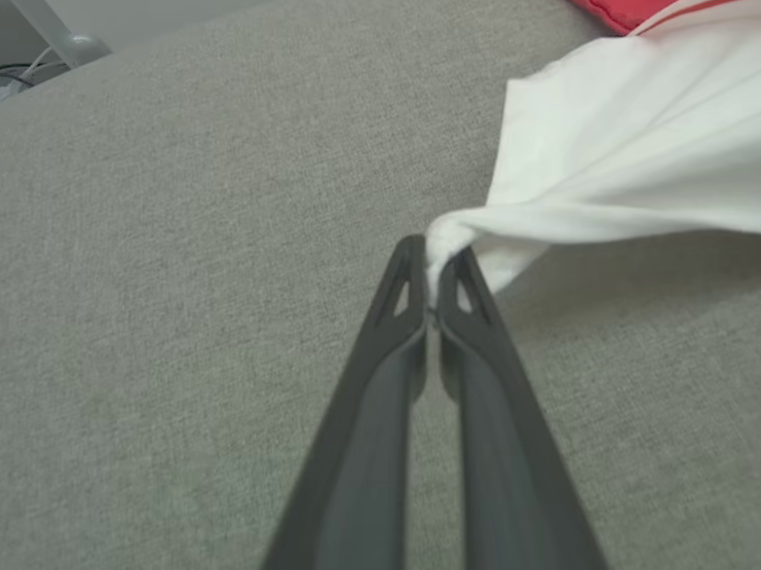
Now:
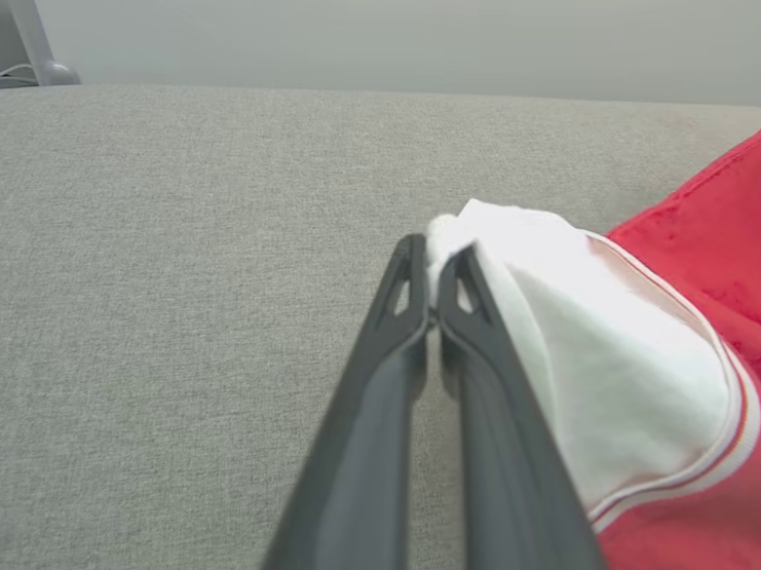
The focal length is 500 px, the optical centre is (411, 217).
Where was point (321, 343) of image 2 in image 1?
[575, 361]
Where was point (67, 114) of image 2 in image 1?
[102, 103]
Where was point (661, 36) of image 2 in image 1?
out of view
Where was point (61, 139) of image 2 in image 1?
[106, 140]
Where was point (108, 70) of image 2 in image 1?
[131, 26]
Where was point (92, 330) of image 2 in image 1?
[247, 418]
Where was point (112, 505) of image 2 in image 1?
out of view
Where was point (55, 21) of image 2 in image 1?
out of view
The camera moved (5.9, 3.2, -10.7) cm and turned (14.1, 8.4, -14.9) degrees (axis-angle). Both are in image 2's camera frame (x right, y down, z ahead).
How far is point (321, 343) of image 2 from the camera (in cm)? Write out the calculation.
Same point in image 1: (575, 361)
Lens distortion: small
Without the rotation = (575, 361) rotated by (-14.1, -8.4, 14.9) degrees = (450, 532)
Shift in y = 532 - 343 = 189 px
Pixels from centre = 532 - 217 = 315 px
Depth = (focal length * move down - pixels from centre * move ahead) / shift = (500 * 3.2 - 315 * (-10.7)) / 189 = (1600 - (-3370.5)) / 189 = 4970.5 / 189 = 26.3 cm
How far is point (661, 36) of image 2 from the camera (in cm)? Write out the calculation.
Same point in image 1: out of view, so can't triangulate
Depth by eye ≈ 73.4 cm
